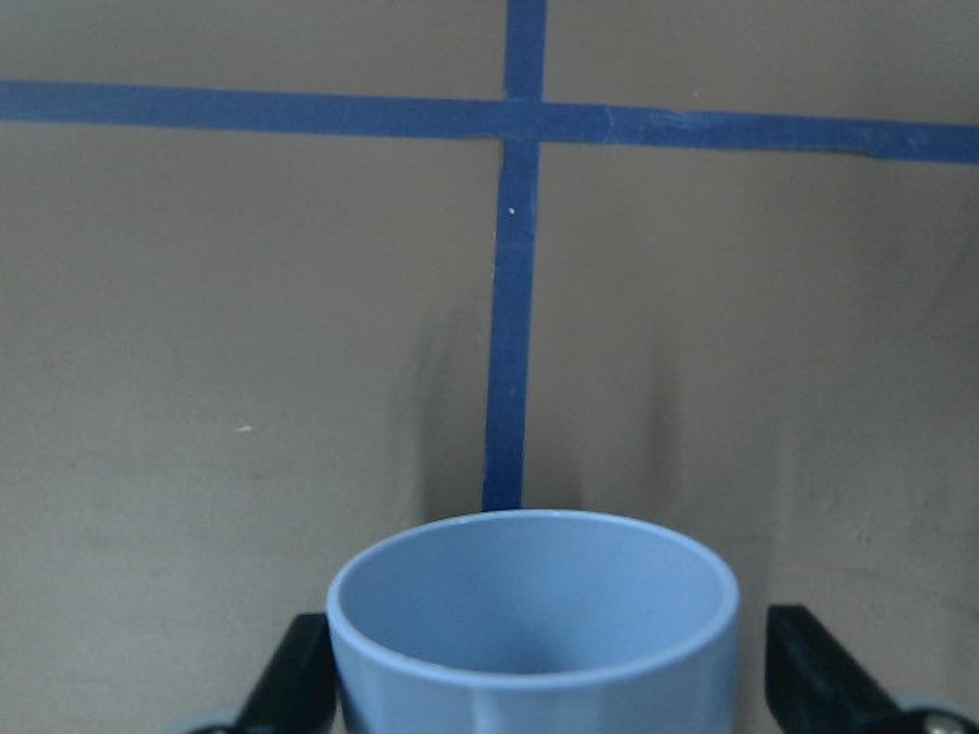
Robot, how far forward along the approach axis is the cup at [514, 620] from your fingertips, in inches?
0.5 in.

